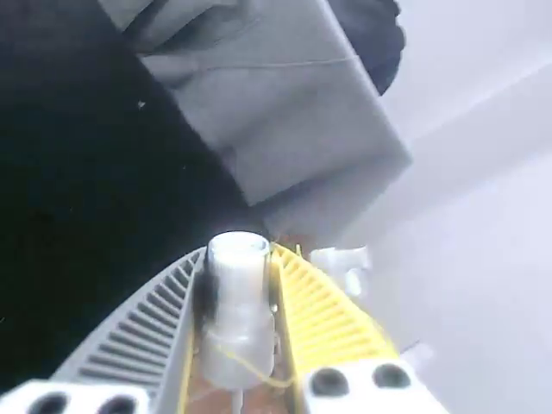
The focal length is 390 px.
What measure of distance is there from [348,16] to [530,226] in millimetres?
801

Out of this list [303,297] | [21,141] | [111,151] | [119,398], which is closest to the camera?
[119,398]

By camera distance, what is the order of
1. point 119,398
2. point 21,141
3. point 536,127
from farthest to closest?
point 536,127 > point 21,141 > point 119,398

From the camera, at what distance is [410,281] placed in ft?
3.950

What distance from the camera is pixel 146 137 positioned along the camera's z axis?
14.97 inches

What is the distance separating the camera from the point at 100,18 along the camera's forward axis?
0.421 meters

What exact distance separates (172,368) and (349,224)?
0.703m

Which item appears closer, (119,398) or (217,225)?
(119,398)

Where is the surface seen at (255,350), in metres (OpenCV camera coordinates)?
(-0.003, 0.046, 0.122)

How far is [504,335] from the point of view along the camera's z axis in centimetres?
98.9

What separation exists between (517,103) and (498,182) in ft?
0.961

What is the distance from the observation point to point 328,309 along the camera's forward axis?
0.327 ft

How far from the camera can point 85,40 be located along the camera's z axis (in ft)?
1.244

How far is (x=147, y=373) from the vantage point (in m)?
0.080

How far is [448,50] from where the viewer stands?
4.195 feet

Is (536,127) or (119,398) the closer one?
(119,398)

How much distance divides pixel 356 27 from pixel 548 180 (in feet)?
2.577

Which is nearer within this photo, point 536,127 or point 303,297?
point 303,297

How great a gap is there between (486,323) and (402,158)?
2.059 ft

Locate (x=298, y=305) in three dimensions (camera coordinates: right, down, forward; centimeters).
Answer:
(0.8, 2.7, 10.3)

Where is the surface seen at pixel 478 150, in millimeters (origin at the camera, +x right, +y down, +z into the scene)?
(684, -168, 1272)

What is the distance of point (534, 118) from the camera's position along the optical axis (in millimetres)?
1213

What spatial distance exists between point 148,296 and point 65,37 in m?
0.343
